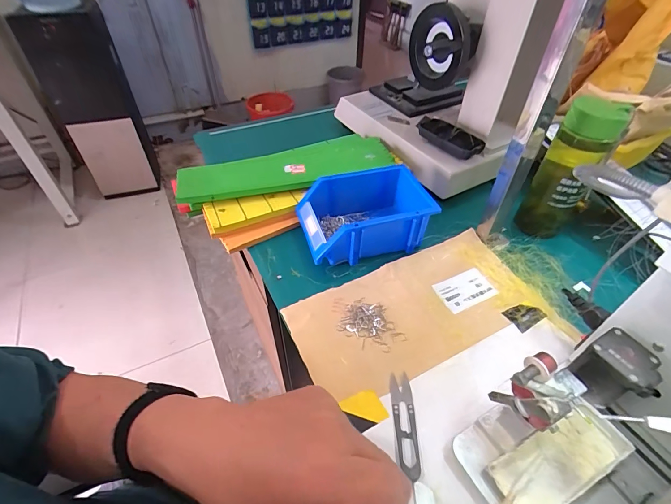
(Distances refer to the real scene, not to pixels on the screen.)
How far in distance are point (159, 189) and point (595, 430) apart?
2.220m

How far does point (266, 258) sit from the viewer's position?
526 millimetres

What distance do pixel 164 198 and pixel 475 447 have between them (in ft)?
6.935

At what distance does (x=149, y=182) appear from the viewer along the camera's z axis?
2057 mm

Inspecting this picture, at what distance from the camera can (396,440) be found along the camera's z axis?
350 millimetres

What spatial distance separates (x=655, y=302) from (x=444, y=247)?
27.0cm

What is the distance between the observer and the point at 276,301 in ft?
1.547

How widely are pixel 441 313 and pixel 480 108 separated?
37.3 centimetres

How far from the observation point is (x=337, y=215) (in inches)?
23.90

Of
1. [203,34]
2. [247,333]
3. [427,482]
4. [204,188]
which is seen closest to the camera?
[427,482]

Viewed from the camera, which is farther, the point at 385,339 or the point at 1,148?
the point at 1,148

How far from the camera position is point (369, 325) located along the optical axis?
440 millimetres

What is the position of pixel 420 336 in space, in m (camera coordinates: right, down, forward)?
(0.103, 0.102, 0.430)

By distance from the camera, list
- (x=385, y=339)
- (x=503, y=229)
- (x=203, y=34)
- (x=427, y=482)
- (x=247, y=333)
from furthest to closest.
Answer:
1. (x=203, y=34)
2. (x=247, y=333)
3. (x=503, y=229)
4. (x=385, y=339)
5. (x=427, y=482)

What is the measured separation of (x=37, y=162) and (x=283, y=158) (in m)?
1.444

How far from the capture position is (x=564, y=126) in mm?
472

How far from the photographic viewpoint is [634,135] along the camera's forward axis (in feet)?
1.906

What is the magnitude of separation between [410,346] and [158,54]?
8.215 ft

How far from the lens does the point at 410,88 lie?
2.529 feet

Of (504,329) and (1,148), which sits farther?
(1,148)

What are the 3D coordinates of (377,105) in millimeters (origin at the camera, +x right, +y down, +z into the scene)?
(93, -323, 783)

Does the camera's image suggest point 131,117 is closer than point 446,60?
No

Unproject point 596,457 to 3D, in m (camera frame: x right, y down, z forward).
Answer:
(0.233, 0.183, 0.316)
